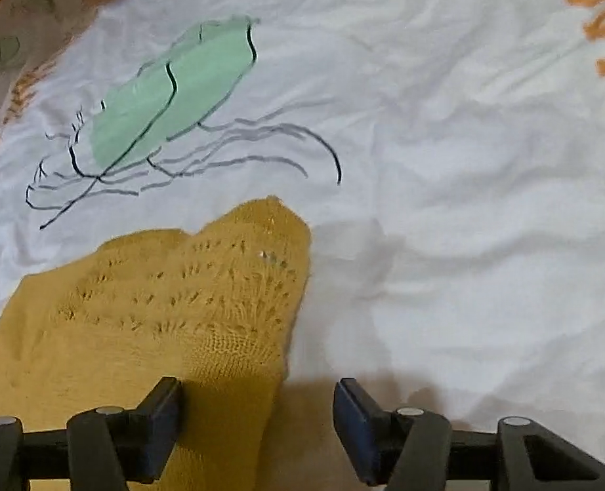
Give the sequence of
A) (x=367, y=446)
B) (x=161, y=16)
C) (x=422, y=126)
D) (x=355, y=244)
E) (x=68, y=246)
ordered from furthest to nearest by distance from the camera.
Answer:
(x=161, y=16) > (x=68, y=246) > (x=422, y=126) > (x=355, y=244) > (x=367, y=446)

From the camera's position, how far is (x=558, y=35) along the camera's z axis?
268 millimetres

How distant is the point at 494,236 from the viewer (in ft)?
0.639

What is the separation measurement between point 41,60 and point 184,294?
3.041 ft

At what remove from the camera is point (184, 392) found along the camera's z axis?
14.8 centimetres

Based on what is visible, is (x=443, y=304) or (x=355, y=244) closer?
(x=443, y=304)

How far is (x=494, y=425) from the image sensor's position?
145 millimetres

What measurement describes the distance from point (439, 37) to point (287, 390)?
0.870 ft

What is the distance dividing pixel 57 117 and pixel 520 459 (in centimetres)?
67.9

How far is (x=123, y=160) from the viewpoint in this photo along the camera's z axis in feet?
1.347

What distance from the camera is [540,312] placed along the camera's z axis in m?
0.165

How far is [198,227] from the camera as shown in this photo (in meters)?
0.287

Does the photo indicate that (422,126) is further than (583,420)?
Yes

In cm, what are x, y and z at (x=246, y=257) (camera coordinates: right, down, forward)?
(-2.1, 0.4, 18.1)

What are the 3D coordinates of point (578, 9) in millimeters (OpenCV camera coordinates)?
(197, -167, 277)

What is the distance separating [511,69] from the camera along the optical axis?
265 millimetres

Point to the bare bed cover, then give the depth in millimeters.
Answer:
(449, 77), 281 millimeters

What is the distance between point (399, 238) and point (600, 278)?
8.9cm
